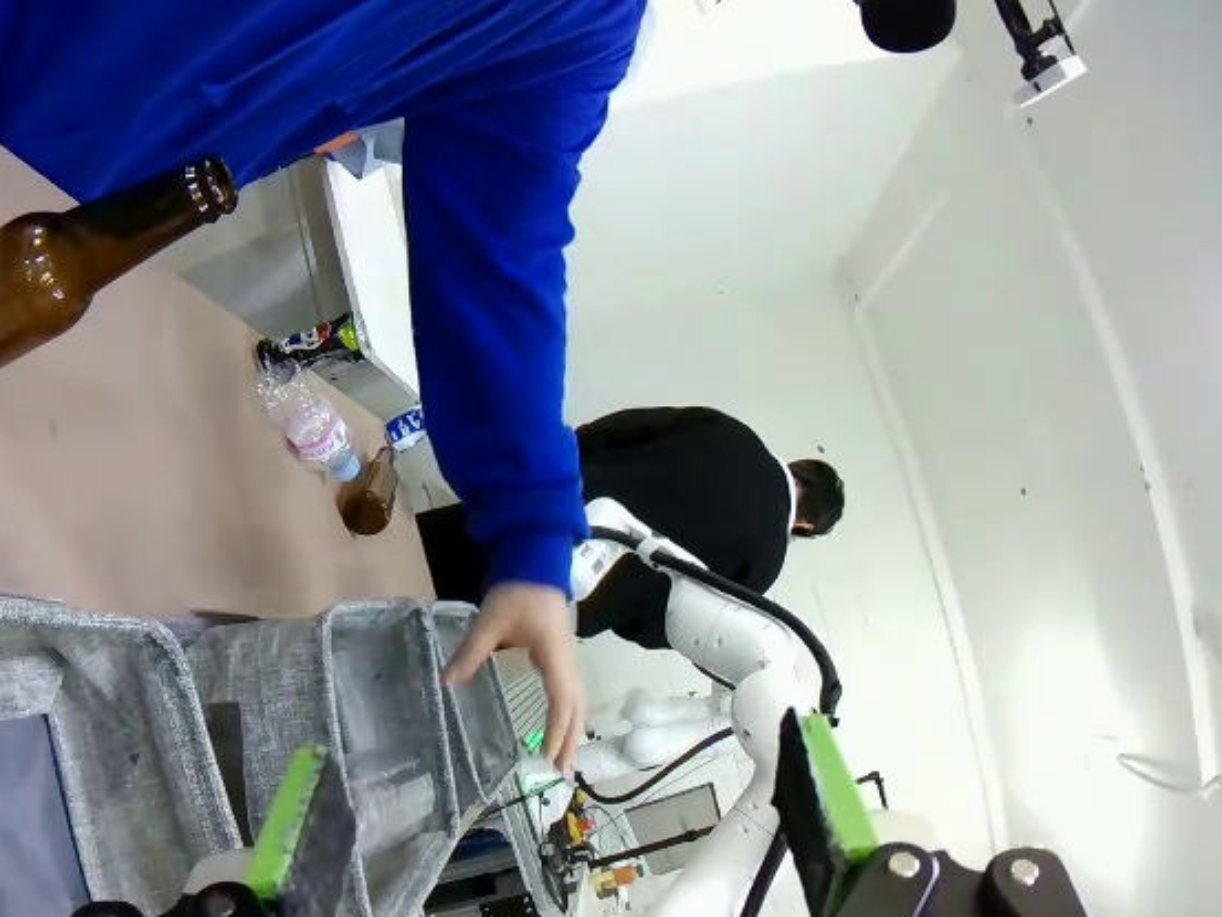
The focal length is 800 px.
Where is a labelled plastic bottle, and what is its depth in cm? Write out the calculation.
Location: (312, 425)
Endpoints: (287, 441), (332, 408)
Apparent size = √((332 - 287)² + (441 - 408)²) = 56 px
True size ≈ 5.6 cm
Distance from the camera = focal length × true size / apparent size = 800 × 5.6 / 56 = 80.0 cm
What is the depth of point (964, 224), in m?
2.269
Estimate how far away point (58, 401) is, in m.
0.421
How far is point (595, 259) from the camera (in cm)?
300.8
